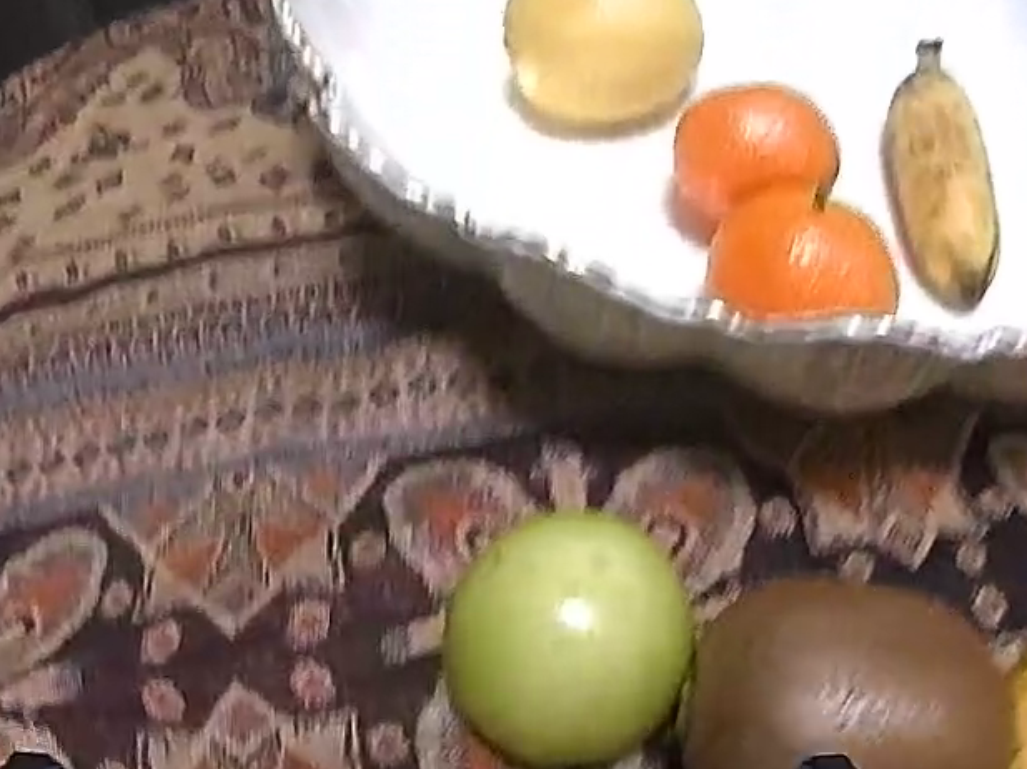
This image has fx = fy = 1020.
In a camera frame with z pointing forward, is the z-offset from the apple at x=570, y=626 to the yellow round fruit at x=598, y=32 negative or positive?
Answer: Positive
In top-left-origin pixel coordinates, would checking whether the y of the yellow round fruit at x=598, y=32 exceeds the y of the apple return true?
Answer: No
